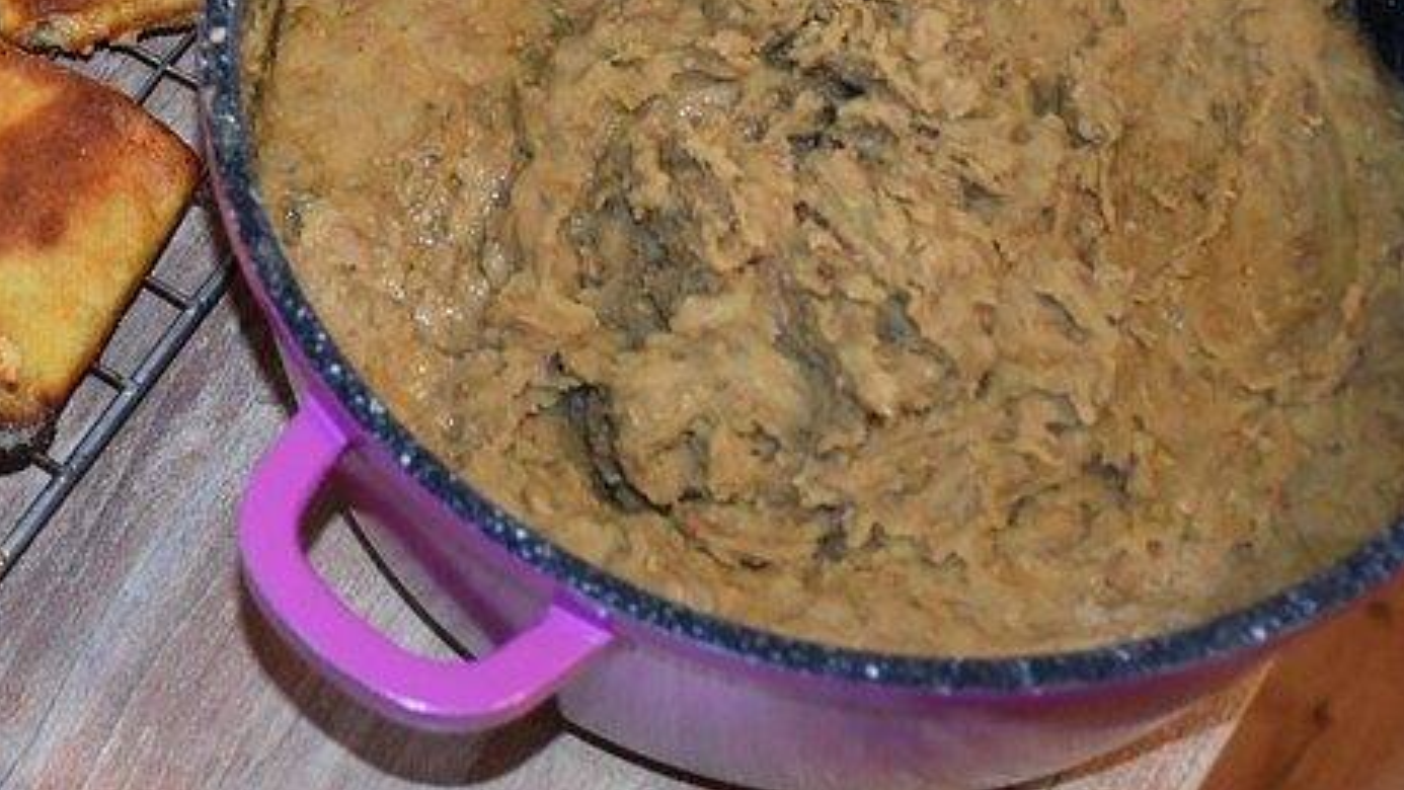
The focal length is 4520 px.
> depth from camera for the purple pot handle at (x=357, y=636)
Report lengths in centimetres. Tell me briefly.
Approximately 84.6 centimetres.
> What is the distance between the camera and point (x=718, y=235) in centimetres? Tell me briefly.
Depth: 92.8 centimetres.
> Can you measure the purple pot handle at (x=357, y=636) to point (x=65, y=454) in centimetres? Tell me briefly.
Approximately 17.4 centimetres.
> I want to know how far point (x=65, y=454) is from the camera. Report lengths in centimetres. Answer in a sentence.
The camera is 101.0 centimetres from point (x=65, y=454).
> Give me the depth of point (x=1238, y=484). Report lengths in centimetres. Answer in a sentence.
The camera is 91.4 centimetres from point (x=1238, y=484).
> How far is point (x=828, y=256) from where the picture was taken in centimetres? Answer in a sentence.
That's 92.6 centimetres.
